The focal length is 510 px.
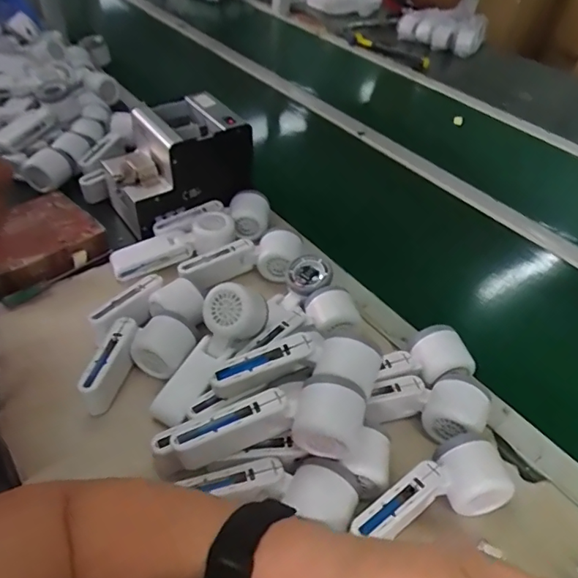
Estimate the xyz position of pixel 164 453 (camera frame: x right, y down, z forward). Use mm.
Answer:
(-108, 143, 441)

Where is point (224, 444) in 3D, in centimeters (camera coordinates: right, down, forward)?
(-5.5, 13.2, 43.2)

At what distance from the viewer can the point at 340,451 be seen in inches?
17.12

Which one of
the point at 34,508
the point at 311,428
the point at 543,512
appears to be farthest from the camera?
the point at 543,512

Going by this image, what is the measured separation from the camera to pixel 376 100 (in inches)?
61.44

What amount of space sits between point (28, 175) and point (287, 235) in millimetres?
382

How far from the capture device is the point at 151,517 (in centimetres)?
28.7

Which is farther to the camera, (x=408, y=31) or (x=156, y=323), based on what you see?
(x=408, y=31)

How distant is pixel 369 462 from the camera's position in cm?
44.3

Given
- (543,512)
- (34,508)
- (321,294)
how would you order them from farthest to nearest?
1. (321,294)
2. (543,512)
3. (34,508)

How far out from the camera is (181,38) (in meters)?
0.96

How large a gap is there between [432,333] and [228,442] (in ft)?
0.81

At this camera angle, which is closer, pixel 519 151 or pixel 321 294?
pixel 321 294

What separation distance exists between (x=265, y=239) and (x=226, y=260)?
0.06 metres

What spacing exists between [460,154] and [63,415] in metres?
1.32

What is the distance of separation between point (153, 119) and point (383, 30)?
0.90 meters

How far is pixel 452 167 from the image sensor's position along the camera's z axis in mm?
1518

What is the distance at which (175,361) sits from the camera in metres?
0.52

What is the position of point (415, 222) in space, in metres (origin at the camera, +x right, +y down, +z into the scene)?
(0.274, -0.143, 1.097)

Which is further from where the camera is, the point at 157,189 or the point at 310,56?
the point at 310,56

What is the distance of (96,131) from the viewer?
759 mm

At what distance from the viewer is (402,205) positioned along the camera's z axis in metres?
1.06

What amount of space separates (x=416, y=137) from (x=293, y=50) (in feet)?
1.52
